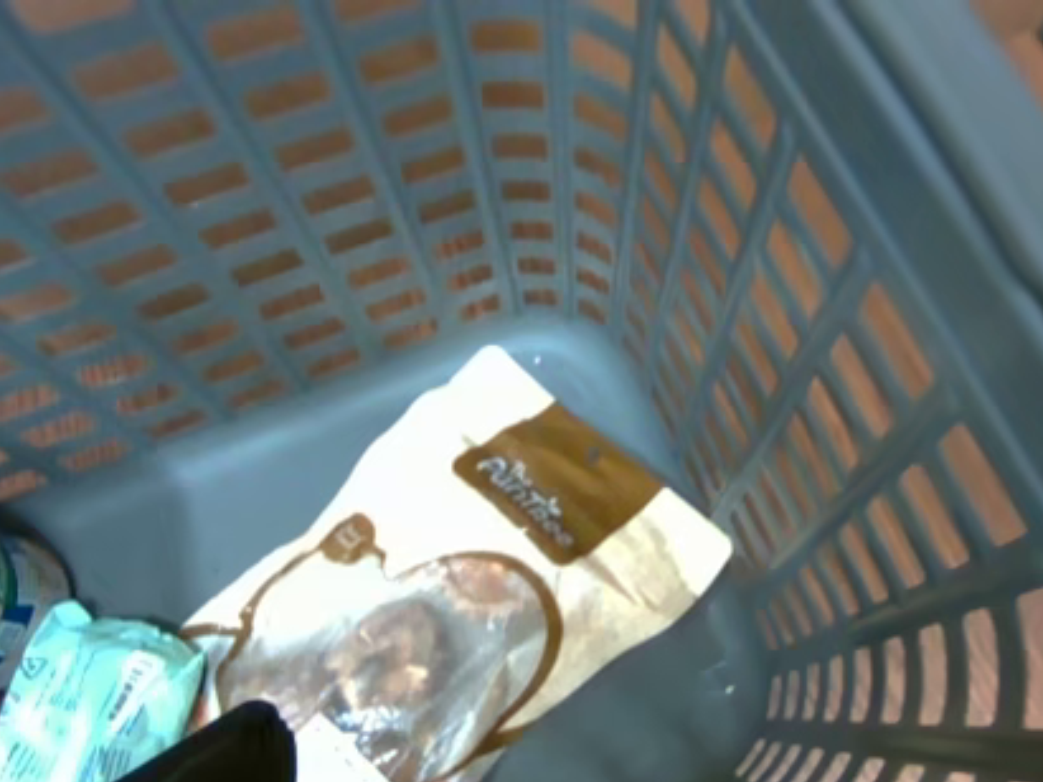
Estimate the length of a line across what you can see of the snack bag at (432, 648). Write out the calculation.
Actual size ≈ 12.0 cm
Edge pixels: (309, 530), (518, 730)
Size in the image = √((518 - 309)² + (730 - 530)²) = 289 px
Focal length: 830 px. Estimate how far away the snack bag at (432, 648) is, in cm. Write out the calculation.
Distance from the camera = focal length · actual size / size in the image = 830 · 12.0 / 289 = 34.5 cm
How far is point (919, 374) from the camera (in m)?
0.161
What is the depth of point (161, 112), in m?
0.226
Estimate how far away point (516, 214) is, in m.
0.312
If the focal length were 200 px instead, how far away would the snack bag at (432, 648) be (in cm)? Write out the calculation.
Distance from the camera = focal length · actual size / size in the image = 200 · 12.0 / 289 = 8.3 cm
